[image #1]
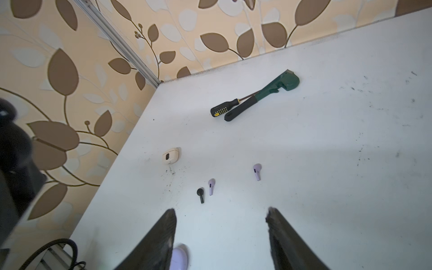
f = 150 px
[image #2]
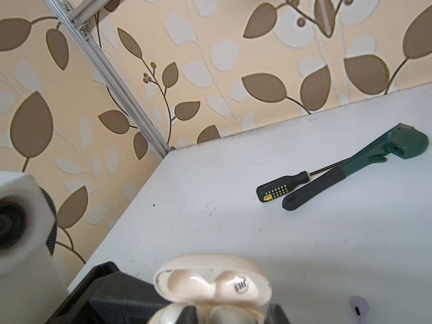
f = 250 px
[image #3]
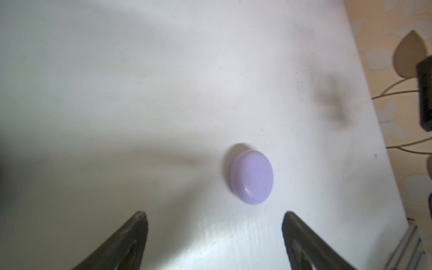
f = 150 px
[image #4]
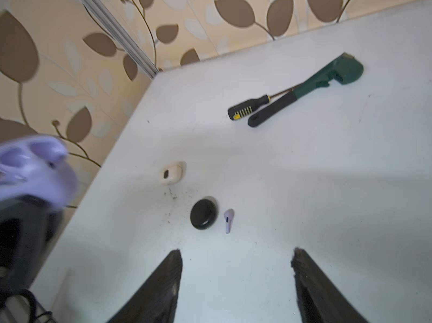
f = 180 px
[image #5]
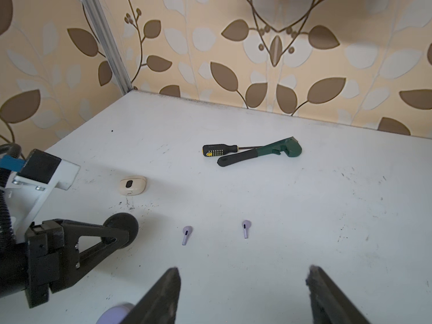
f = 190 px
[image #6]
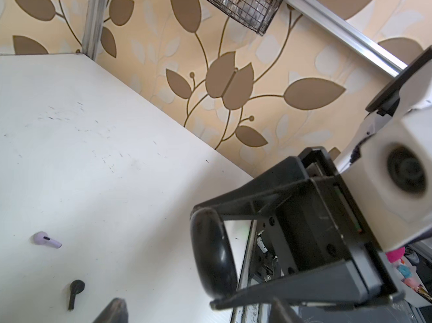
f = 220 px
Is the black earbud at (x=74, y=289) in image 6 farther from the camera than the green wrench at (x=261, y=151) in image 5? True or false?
False.
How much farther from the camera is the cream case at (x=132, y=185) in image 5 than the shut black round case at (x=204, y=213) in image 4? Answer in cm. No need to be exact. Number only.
11
